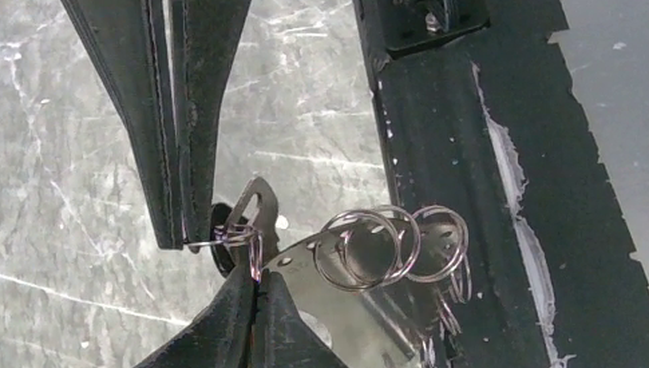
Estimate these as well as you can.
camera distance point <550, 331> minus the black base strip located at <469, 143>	-5.9 cm
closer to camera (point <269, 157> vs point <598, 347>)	point <598, 347>
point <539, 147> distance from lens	34.6 cm
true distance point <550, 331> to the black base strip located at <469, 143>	12.0 cm
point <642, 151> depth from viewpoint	32.9 cm
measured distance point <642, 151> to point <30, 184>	43.6 cm
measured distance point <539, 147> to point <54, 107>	38.7 cm
